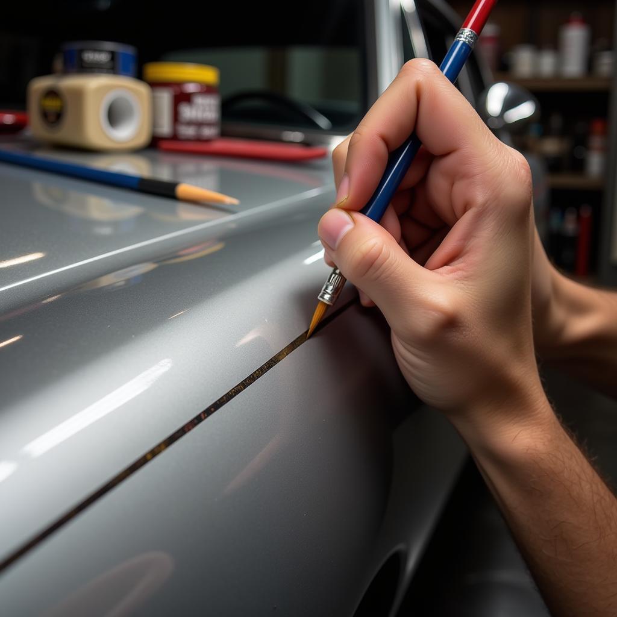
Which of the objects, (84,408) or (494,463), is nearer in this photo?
(84,408)

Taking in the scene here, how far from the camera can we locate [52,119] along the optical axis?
0.95m

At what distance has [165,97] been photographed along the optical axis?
3.33 ft

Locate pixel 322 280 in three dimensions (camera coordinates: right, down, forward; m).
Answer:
(0.01, -0.02, 0.48)

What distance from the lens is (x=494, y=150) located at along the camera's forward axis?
432 mm

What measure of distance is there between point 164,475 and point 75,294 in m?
0.13

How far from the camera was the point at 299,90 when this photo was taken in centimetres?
117

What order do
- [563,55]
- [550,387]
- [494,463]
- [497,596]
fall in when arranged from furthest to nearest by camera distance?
[563,55] → [550,387] → [497,596] → [494,463]

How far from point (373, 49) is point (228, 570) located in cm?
87

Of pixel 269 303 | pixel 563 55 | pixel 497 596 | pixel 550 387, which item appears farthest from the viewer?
pixel 563 55

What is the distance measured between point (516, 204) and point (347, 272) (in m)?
0.12

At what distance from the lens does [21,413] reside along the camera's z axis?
0.90ft

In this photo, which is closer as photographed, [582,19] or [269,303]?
[269,303]

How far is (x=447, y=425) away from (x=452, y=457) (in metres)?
0.07

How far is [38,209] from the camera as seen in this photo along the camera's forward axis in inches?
21.4

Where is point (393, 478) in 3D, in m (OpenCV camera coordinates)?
(0.06, 0.12, 0.48)

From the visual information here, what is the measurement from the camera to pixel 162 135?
3.32ft

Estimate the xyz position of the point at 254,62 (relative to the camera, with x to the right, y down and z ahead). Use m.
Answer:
(-0.10, -0.46, 1.26)

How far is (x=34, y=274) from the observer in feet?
1.31

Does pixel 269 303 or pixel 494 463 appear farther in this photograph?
pixel 494 463

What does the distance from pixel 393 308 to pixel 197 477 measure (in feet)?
0.54

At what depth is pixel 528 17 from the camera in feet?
10.8

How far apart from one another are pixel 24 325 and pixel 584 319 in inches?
25.6
